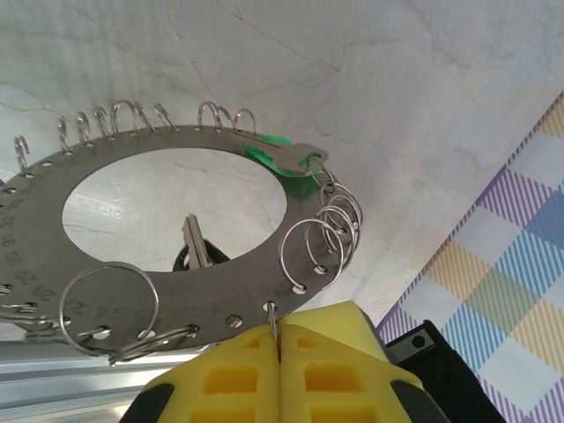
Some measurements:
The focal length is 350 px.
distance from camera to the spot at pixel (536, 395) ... 56.4 cm.
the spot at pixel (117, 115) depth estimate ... 19.5 cm.
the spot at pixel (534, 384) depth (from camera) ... 56.9 cm.
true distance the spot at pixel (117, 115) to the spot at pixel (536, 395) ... 72.8 cm.
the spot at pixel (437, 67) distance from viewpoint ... 34.6 cm.
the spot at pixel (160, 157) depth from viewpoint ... 22.3 cm.
